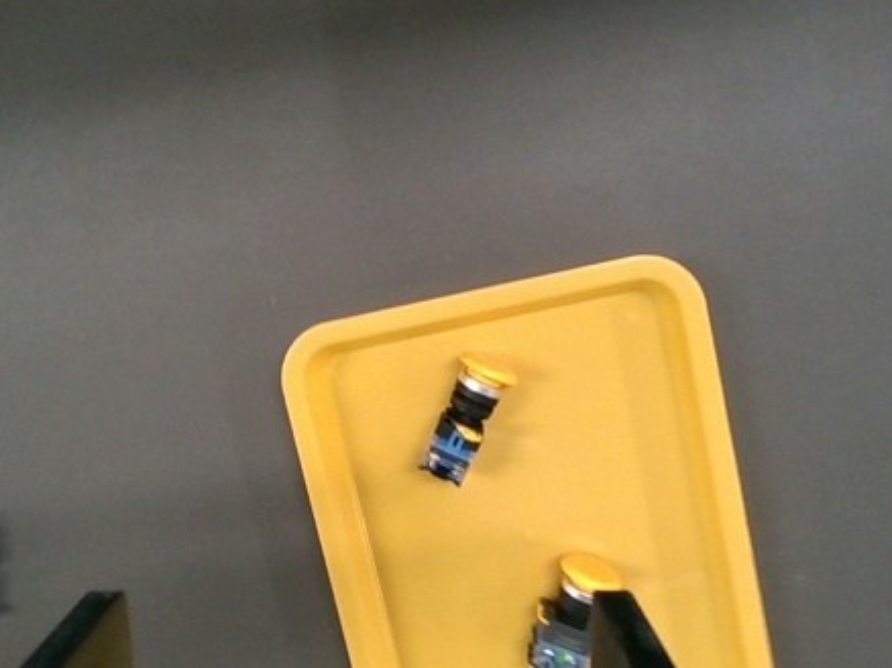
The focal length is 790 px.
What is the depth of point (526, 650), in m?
0.536
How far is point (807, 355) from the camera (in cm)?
49.1
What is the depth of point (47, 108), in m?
0.531
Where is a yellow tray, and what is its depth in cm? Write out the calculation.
Location: (605, 459)
Edge pixels: (331, 579), (739, 491)
Apparent size = √((739 − 331)² + (579 − 491)²) = 417 px
Real size ≈ 26.4 cm
Depth = focal length × real size ÷ apparent size = 790 × 26.4 ÷ 417 = 50.0 cm
